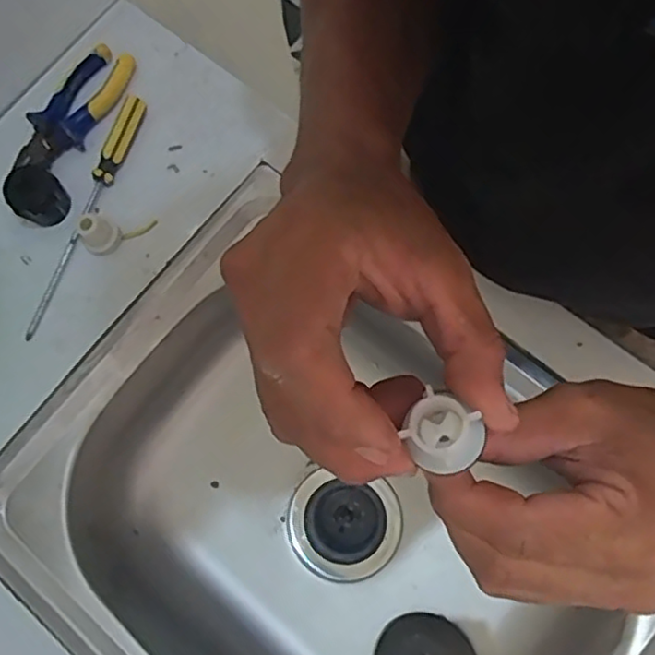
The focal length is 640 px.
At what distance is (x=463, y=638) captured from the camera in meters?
0.578

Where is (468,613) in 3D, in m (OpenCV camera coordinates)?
(0.129, 0.263, 0.584)

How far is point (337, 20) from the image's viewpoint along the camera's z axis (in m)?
0.313

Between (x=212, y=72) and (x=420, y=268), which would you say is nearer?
(x=420, y=268)

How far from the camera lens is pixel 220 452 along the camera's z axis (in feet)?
2.051

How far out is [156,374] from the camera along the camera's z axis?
1.948 ft

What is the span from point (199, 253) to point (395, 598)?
0.370 meters

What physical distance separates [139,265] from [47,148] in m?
0.142

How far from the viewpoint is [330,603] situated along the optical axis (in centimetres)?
60.4

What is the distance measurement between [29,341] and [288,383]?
44.8 centimetres

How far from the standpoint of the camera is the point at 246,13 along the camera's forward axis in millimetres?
899

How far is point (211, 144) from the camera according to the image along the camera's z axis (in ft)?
1.910

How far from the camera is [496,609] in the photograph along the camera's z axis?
0.580 metres

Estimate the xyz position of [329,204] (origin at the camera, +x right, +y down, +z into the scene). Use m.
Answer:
(0.001, -0.040, 0.206)

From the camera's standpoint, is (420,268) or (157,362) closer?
(420,268)

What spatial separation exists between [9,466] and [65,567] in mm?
95

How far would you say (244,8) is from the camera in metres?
0.887

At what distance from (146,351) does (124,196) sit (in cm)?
14.3

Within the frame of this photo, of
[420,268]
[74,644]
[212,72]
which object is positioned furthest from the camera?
[212,72]

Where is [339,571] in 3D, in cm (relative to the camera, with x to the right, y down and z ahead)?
(1.1, 23.4, 60.9)

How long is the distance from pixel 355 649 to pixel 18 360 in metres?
0.398

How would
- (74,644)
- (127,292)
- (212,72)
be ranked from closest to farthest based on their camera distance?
(74,644) → (127,292) → (212,72)

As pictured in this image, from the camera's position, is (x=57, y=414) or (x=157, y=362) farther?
(x=157, y=362)
